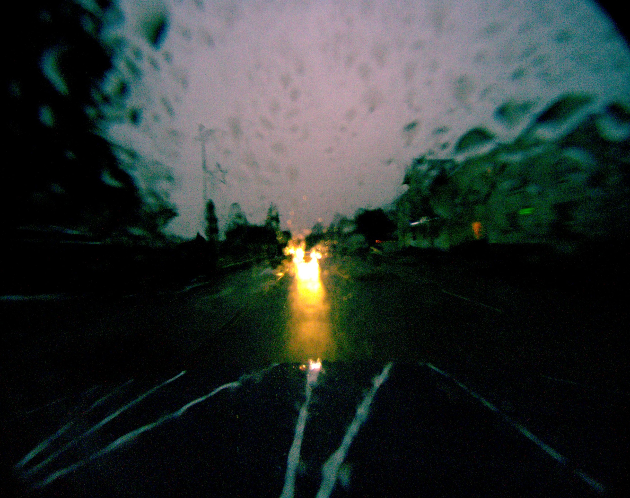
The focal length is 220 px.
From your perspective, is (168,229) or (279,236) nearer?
(168,229)

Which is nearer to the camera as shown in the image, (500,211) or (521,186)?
(521,186)

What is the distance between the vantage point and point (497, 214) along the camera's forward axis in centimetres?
1860

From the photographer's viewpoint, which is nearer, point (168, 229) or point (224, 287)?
point (168, 229)

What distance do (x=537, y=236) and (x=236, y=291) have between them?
793 inches

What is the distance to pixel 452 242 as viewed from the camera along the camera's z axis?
81.1ft

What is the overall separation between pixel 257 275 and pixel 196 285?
399cm

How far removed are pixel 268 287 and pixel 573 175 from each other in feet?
62.8

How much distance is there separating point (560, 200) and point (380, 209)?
42.1 m

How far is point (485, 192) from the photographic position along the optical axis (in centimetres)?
2499

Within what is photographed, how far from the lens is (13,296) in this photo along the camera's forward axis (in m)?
2.10

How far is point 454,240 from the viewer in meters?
24.7

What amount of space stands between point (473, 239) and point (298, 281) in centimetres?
2312

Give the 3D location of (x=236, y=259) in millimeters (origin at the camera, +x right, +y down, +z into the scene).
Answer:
(-6327, 663, 17508)

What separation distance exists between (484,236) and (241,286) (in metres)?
27.2

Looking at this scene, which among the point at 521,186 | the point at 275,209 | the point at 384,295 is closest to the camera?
the point at 384,295

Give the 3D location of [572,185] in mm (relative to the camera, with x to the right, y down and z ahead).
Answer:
(15642, -3985, 13495)

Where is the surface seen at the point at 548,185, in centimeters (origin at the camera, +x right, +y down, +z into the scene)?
(1565, -443, 1492)

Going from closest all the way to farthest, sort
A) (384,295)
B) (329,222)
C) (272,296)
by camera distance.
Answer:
(384,295) → (272,296) → (329,222)

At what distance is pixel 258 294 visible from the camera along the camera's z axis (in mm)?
8439

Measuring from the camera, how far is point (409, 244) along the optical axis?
109 ft

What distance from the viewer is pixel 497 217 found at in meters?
18.6

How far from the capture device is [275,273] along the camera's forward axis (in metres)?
15.9
